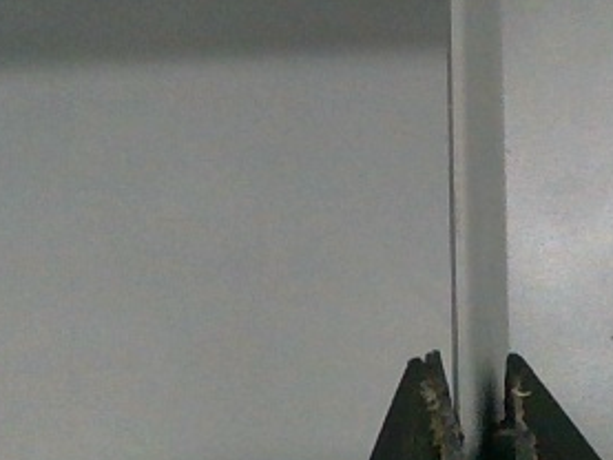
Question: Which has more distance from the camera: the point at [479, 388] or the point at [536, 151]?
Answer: point at [536, 151]

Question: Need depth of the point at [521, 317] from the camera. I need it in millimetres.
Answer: 116

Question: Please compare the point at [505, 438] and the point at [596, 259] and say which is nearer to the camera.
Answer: point at [505, 438]

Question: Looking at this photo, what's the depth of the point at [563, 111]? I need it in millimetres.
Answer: 118

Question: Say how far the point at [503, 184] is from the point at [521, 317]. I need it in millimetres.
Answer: 18

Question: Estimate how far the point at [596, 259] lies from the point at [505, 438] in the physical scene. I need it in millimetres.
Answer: 39

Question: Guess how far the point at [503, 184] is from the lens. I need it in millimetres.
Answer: 116

